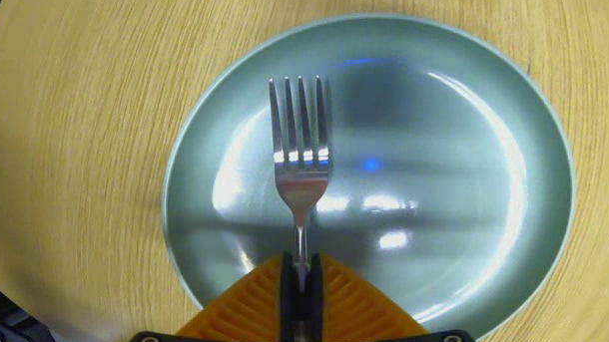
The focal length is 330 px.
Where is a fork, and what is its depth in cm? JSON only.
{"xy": [302, 155], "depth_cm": 16.0}
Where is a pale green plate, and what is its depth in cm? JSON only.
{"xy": [443, 211], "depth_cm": 16.0}
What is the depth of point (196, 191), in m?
0.163
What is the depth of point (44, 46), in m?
0.227
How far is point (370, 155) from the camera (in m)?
0.168
